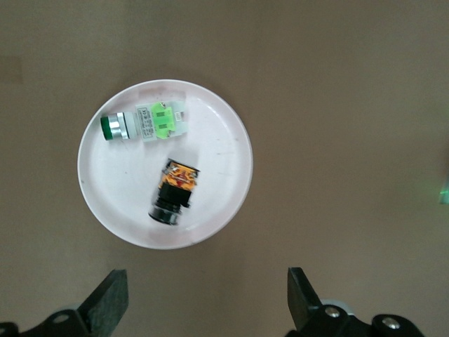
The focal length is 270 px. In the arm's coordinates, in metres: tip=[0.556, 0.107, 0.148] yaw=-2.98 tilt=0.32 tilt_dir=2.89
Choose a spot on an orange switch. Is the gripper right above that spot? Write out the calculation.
Orange switch: pixel (176, 192)
Going straight down, the gripper lands at: (180, 205)
Error right in the picture ~ -0.003 m
Error up in the picture ~ 0.015 m
Picture right, in the arm's axes = (cos(yaw), sin(yaw)) = (cos(-2.98), sin(-2.98)) = (-0.987, -0.161)
Picture up, in the arm's axes = (-sin(yaw), cos(yaw)) = (0.161, -0.987)
Move = error right * picture right + error up * picture up = -0.003 * (-0.987, -0.161) + 0.015 * (0.161, -0.987) = (0.005, -0.014) m
Goal = tip + move = (0.556, 0.107) + (0.005, -0.014) = (0.561, 0.093) m
Length of the move = sqrt(0.005**2 + (-0.014)**2) = 0.015 m
Lined up (within 0.02 m)? 0.015 < 0.02, so yes
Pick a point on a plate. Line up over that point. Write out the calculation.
Plate: pixel (221, 166)
Going straight down, the gripper lands at: (180, 205)
Error right in the picture ~ 0.055 m
Error up in the picture ~ 0.033 m
Picture right, in the arm's axes = (cos(yaw), sin(yaw)) = (cos(-2.98), sin(-2.98)) = (-0.987, -0.161)
Picture up, in the arm's axes = (-sin(yaw), cos(yaw)) = (0.161, -0.987)
Move = error right * picture right + error up * picture up = 0.055 * (-0.987, -0.161) + 0.033 * (0.161, -0.987) = (-0.049, -0.041) m
Goal = tip + move = (0.556, 0.107) + (-0.049, -0.041) = (0.507, 0.066) m
Length of the move = sqrt((-0.049)**2 + (-0.041)**2) = 0.064 m
Lined up already (within 0.02 m)? 0.064 >= 0.02, so no
